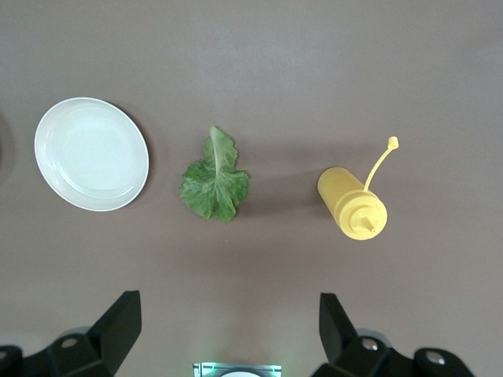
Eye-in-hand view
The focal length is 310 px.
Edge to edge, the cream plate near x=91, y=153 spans 20 cm.
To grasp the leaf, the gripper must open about 11 cm.
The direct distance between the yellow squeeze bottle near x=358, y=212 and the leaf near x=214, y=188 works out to 29 cm.
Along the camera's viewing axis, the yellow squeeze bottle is 31 cm out.
